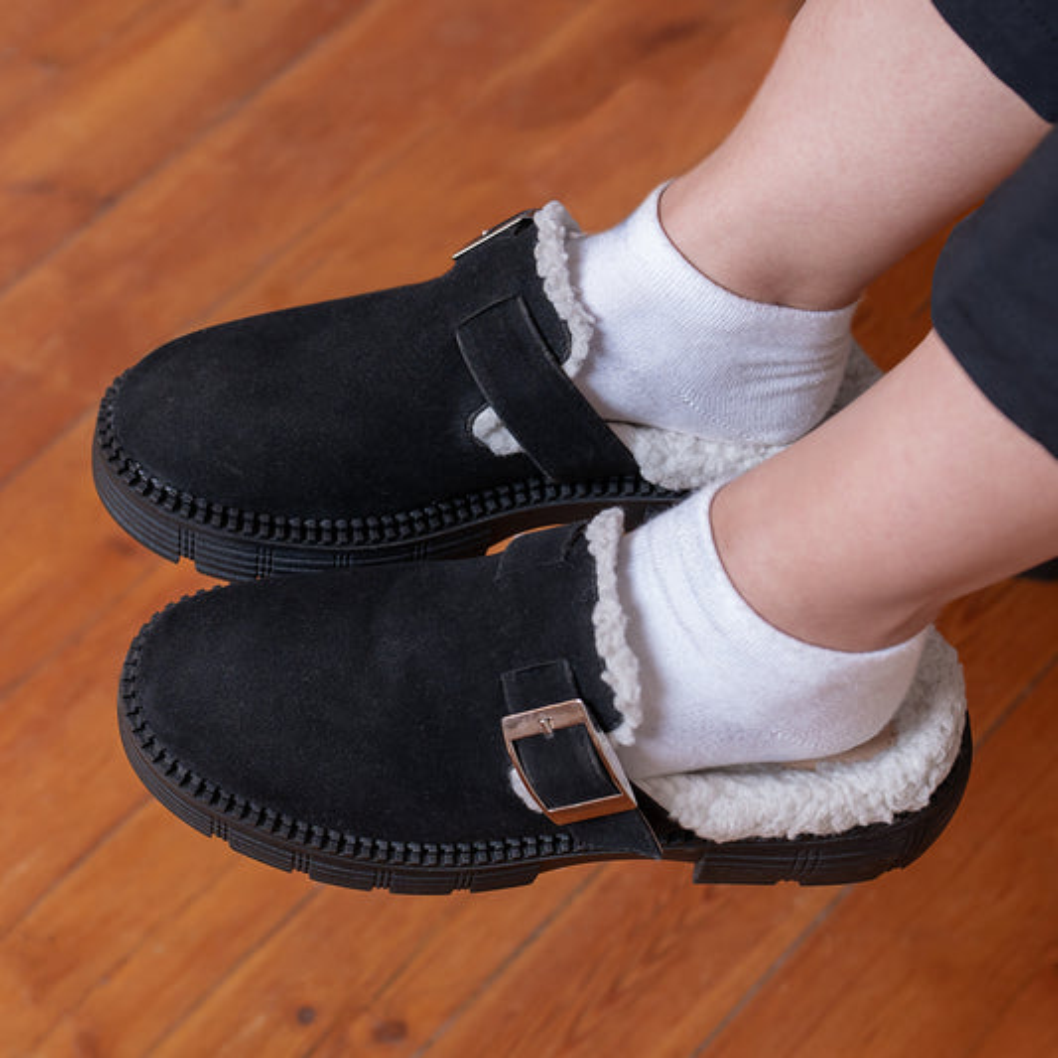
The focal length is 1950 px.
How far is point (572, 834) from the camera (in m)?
0.641
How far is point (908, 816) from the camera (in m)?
0.659
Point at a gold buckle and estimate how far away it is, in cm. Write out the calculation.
Location: (600, 743)
Endpoints: (527, 711), (616, 812)
Size in the image = √((616 − 527)² + (812 − 711)²) = 135 px
Physical size ≈ 4.3 cm
Distance from the camera = focal length × physical size ÷ size in the image = 1950 × 4.3 ÷ 135 = 62.1 cm
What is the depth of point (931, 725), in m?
0.648
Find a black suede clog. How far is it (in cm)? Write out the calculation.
Location: (489, 733)
Endpoints: (126, 685), (953, 798)
Size in the image = √((953 − 126)² + (798 − 685)²) = 835 px
Physical size ≈ 27.7 cm
Distance from the camera = focal length × physical size ÷ size in the image = 1950 × 27.7 ÷ 835 = 64.7 cm
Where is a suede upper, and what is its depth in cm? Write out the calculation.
Location: (376, 689)
Endpoints: (137, 717), (598, 661)
Size in the image = √((598 − 137)² + (717 − 661)²) = 464 px
Physical size ≈ 15.4 cm
Distance from the camera = focal length × physical size ÷ size in the image = 1950 × 15.4 ÷ 464 = 64.7 cm
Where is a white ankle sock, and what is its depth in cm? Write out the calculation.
Location: (735, 661)
Endpoints: (620, 586), (866, 741)
Size in the image = √((866 − 620)² + (741 − 586)²) = 291 px
Physical size ≈ 9.1 cm
Distance from the camera = focal length × physical size ÷ size in the image = 1950 × 9.1 ÷ 291 = 61.0 cm
